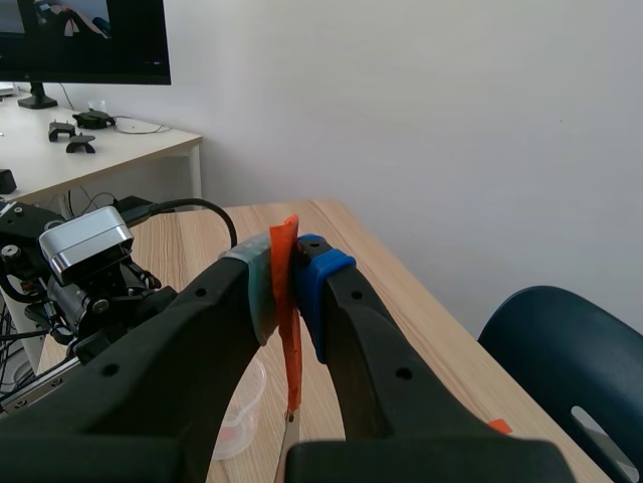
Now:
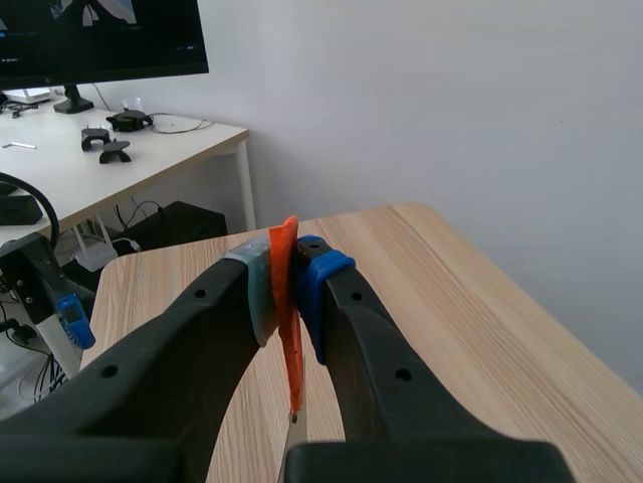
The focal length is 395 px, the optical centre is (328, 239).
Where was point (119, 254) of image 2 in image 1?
hidden
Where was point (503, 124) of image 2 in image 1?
[403, 144]
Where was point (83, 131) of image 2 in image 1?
[51, 124]
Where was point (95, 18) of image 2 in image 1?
[76, 30]
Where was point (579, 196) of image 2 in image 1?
[457, 203]
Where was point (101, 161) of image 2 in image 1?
[68, 150]
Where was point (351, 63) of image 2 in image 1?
[289, 88]
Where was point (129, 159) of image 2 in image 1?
[93, 151]
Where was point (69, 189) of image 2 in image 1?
[37, 171]
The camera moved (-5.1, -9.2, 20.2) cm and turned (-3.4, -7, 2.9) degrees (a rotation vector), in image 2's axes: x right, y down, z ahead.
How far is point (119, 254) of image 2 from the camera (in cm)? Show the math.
In image 1: hidden, so can't triangulate
Estimated depth ≈ 112.0 cm
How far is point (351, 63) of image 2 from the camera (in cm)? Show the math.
In image 1: (289, 88)
Lens distortion: small
Corrected for the turn = (289, 88) rotated by (3.4, 7, -2.9) degrees = (329, 62)
Parallax in x = 329 - 351 = -22 px
Pixels from centre = 329 - 328 = 1 px
Depth = (focal length × move right - pixels from centre × move ahead) / parallax = (395 × (-5.1) - 1 × 20.2) / (-22) = (-2014.5 - 20.2) / (-22) = -2034.7 / (-22) = 92.5 cm
